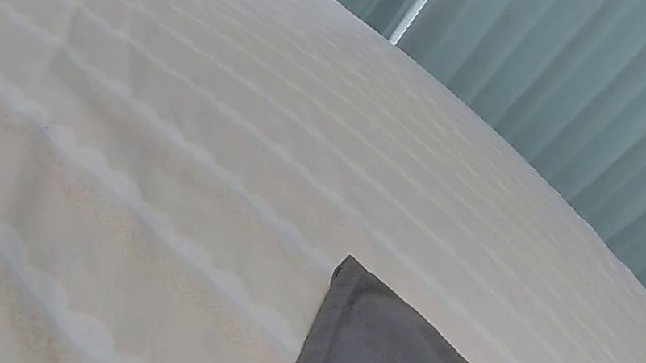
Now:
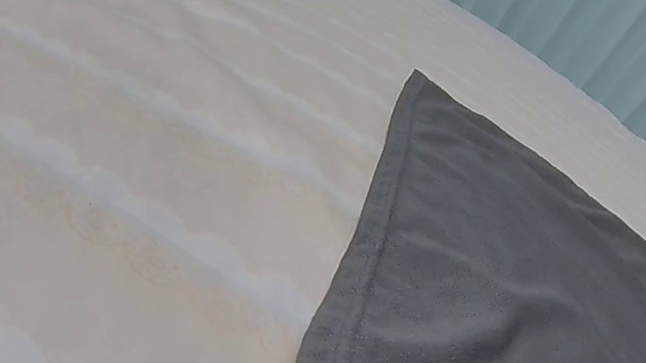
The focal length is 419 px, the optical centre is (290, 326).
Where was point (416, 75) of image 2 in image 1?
[359, 273]
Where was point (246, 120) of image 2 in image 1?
out of view
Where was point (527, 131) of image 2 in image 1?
[500, 321]
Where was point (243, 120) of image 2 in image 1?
out of view
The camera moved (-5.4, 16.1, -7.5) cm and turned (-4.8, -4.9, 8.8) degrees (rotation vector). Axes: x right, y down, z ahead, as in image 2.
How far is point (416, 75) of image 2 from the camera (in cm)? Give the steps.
Match in image 1: (359, 273)
Lens distortion: too large to triangulate
Depth by eye ≈ 33.3 cm
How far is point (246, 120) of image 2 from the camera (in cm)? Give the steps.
Match in image 1: out of view, so can't triangulate
Depth by eye ≈ 21.9 cm
